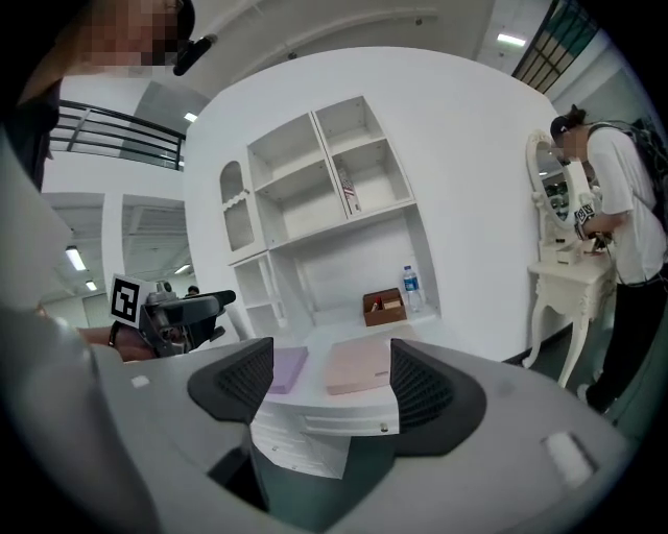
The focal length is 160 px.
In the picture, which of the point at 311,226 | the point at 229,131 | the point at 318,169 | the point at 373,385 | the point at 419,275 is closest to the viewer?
the point at 373,385

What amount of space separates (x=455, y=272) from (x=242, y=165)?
1.31m

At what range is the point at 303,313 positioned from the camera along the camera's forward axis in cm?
87.9

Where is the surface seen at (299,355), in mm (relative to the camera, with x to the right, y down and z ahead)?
(-138, 364, 572)

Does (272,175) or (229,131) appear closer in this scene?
(272,175)

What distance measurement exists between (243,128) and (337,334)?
1806 millimetres

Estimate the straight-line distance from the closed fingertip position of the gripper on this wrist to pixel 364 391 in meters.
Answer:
0.41

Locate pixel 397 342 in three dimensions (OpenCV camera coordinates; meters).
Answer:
(0.036, 0.044, 0.080)

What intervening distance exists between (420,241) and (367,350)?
0.51 metres

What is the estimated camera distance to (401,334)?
518 millimetres

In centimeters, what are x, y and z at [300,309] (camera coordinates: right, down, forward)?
(-18.9, 25.5, 86.0)

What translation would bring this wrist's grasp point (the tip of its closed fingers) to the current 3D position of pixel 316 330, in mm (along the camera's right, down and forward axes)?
(-92, 335, 777)

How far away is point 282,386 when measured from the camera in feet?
1.34

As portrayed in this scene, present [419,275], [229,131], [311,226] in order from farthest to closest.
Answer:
[229,131] → [311,226] → [419,275]

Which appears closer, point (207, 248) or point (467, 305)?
point (467, 305)

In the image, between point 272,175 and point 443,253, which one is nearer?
point 443,253

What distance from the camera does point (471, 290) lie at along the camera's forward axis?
0.72 m

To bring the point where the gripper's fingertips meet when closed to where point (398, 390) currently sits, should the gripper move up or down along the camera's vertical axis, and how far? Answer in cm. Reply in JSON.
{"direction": "down", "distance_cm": 1.7}

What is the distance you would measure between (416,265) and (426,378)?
0.88m

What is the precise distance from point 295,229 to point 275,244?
20.3 centimetres

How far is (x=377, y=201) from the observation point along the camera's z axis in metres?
0.82

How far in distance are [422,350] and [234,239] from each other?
0.93 metres

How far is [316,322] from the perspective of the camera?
96.3 cm

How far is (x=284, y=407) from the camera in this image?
1.202ft

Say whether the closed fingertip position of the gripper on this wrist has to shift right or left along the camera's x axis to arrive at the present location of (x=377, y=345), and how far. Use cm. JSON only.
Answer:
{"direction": "right", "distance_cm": 15.8}

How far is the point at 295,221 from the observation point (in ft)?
3.09

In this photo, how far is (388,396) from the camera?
1.054 feet
